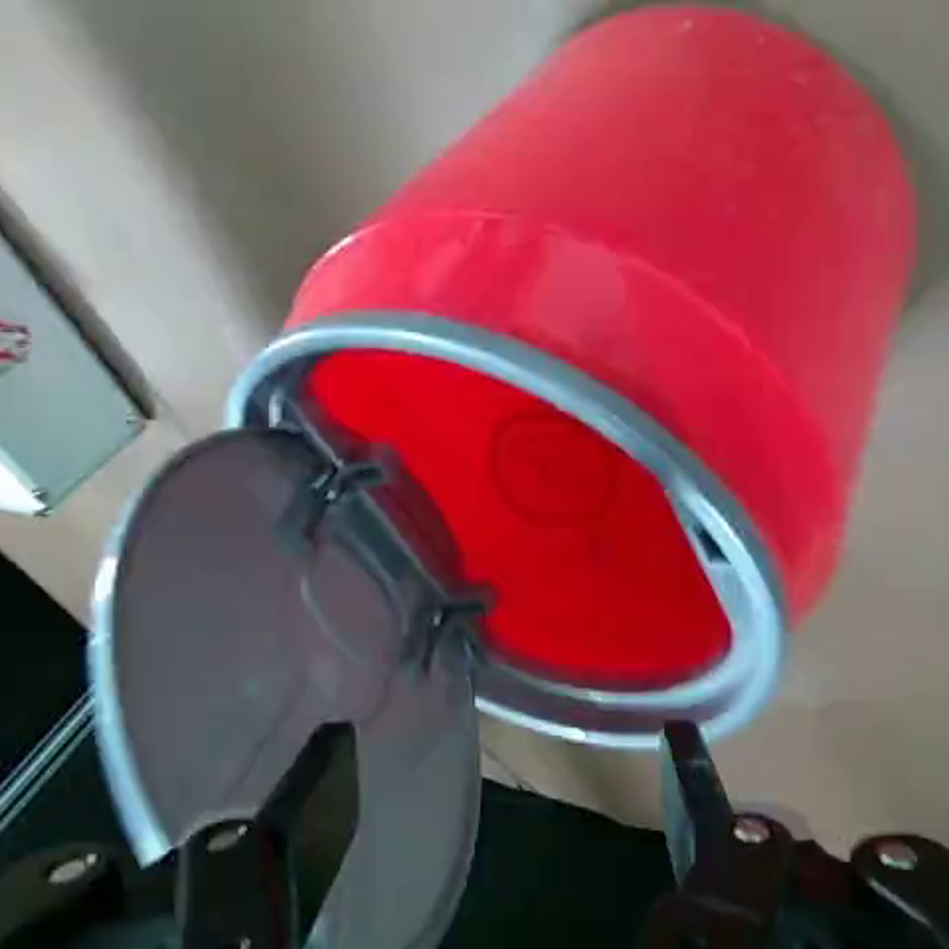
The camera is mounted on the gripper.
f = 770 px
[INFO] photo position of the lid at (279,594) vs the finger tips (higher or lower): higher
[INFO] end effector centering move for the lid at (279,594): left by 6.9cm, up by 1.5cm
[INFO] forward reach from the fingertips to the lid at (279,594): 6.1cm
